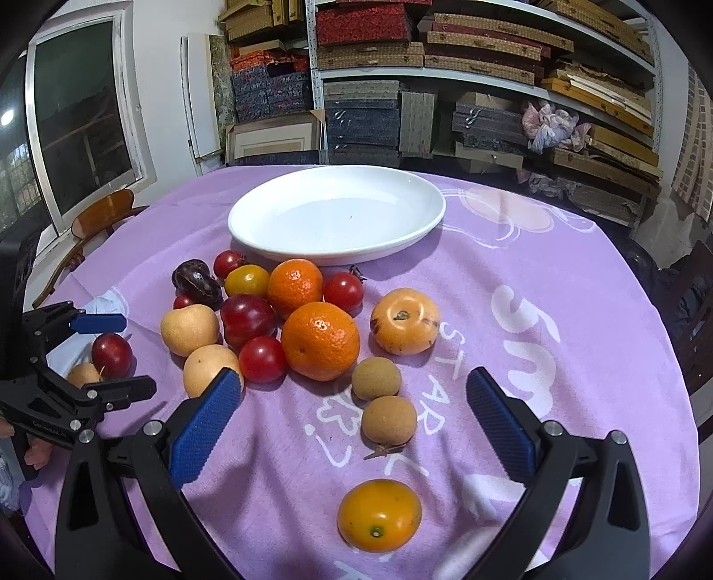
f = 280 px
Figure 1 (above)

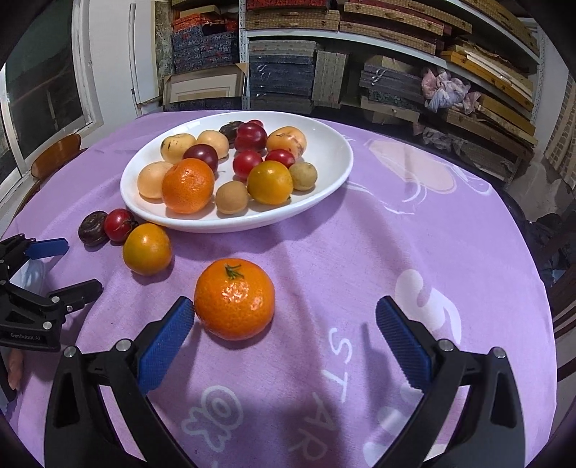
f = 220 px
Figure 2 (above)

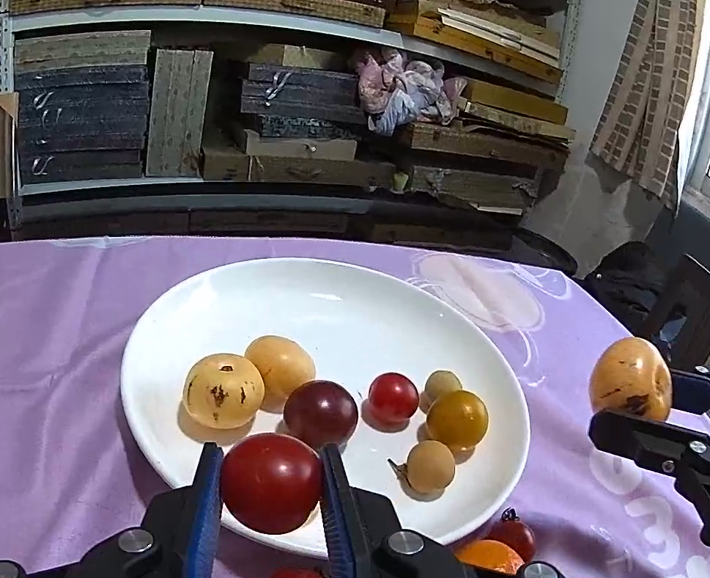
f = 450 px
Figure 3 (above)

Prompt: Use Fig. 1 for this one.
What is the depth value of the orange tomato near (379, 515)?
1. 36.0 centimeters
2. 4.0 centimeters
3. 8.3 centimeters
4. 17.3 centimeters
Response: 3. 8.3 centimeters

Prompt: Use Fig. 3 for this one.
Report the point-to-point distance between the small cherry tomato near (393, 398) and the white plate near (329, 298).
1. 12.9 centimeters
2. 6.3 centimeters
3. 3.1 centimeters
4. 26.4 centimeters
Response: 1. 12.9 centimeters

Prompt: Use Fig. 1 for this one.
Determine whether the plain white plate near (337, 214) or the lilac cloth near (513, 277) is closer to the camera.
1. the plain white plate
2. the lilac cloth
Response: 2. the lilac cloth

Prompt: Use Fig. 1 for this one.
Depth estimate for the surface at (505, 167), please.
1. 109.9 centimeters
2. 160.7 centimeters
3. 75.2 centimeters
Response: 1. 109.9 centimeters

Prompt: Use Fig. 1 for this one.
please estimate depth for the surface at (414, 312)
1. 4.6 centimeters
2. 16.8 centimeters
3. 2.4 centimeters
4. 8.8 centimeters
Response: 2. 16.8 centimeters

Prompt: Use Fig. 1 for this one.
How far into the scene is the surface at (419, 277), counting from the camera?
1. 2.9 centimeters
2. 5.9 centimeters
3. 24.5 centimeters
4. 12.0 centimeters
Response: 3. 24.5 centimeters

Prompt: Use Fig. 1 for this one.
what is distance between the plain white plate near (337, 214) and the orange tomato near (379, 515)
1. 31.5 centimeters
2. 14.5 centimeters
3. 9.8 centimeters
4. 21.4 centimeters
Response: 1. 31.5 centimeters

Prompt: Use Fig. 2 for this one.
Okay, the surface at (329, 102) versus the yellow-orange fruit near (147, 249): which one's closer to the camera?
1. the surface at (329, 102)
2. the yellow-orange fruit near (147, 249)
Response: 2. the yellow-orange fruit near (147, 249)

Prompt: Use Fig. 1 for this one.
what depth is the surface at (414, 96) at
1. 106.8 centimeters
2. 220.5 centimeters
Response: 1. 106.8 centimeters

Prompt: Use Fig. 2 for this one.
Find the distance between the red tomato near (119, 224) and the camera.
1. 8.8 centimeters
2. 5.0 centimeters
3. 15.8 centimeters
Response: 3. 15.8 centimeters

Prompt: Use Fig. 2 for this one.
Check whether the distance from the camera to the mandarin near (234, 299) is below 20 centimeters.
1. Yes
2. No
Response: 1. Yes

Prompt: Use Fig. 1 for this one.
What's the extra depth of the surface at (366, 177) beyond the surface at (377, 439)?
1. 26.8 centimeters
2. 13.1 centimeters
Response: 1. 26.8 centimeters

